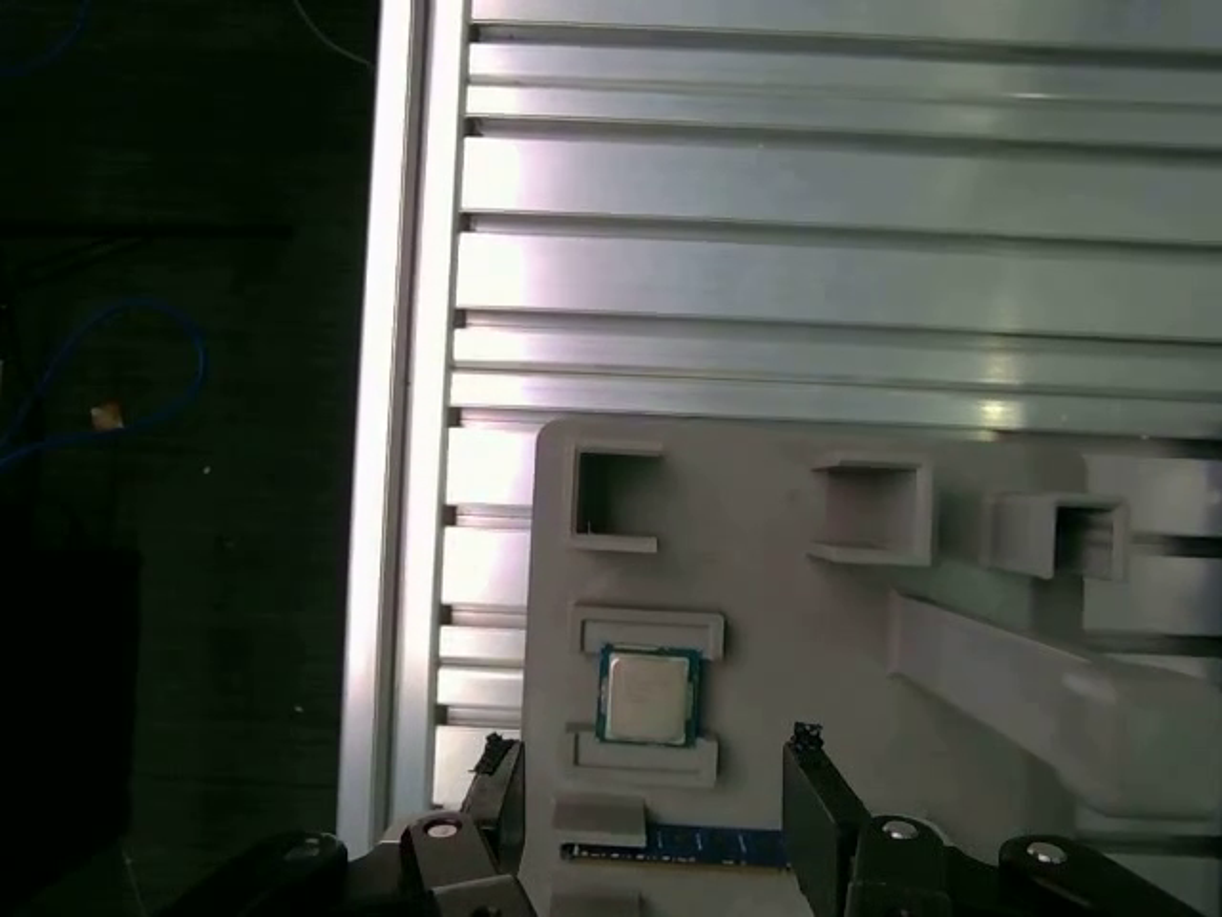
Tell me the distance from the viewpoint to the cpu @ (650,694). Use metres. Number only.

0.282

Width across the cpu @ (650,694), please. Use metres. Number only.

0.038

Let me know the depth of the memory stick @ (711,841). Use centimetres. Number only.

28.2

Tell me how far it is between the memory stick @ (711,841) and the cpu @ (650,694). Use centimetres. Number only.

6.0

